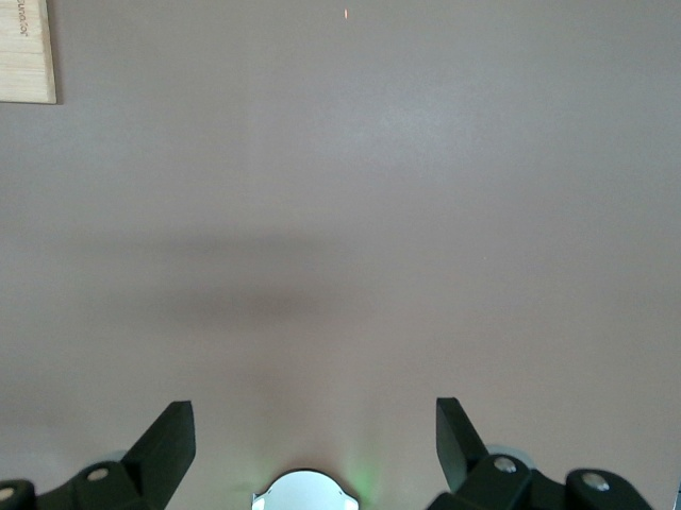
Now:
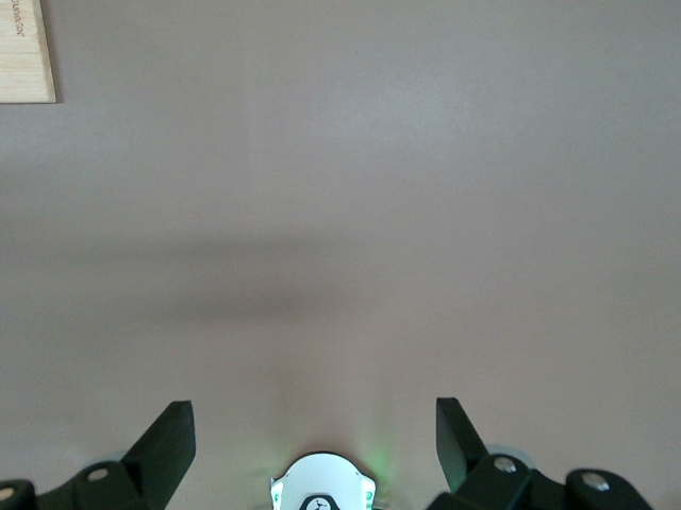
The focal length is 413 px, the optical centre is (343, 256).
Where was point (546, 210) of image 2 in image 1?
[542, 237]
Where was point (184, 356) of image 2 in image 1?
[171, 365]
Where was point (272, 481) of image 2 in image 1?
[254, 497]
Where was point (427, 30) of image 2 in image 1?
[433, 53]
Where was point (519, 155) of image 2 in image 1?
[519, 181]
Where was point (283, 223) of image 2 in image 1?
[279, 237]
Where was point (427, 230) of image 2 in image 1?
[423, 250]
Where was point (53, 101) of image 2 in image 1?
[53, 102]
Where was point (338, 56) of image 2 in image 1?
[344, 74]
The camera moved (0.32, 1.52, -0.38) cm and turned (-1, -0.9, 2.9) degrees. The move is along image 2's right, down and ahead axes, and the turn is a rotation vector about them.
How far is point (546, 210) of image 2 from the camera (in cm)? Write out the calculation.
Match in image 1: (542, 237)
Lens distortion: small
With the camera's turn undone = (542, 237) rotated by (1, 0.9, -2.9) degrees = (549, 219)
Disparity in y = 219 − 210 = 9 px, too small to triangulate
Estimated depth ≈ 63.8 cm
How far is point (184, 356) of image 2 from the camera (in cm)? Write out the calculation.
Match in image 1: (171, 365)
Lens distortion: small
With the camera's turn undone = (171, 365) rotated by (1, 0.9, -2.9) degrees = (185, 365)
Disparity in y = 365 − 356 = 9 px, too small to triangulate
Estimated depth ≈ 69.6 cm
